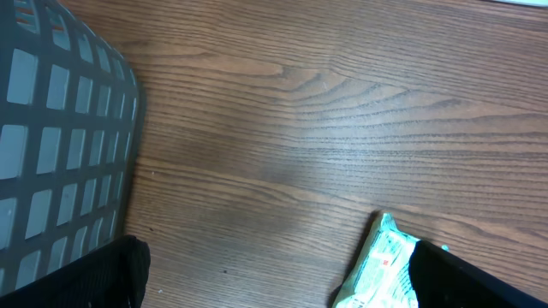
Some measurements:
Prompt: Looking at this frame, should the TCP go left to align with the grey slotted plastic basket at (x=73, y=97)?
Response: yep

Prompt: Please report the distance between the lens and the grey slotted plastic basket. Answer in millimeters. Number only.
Response: 165

Prompt: Up-down offset from the TCP line to the grey slotted plastic basket, per the wrist camera, in millimeters? Number only. Positive means up.
Response: +30

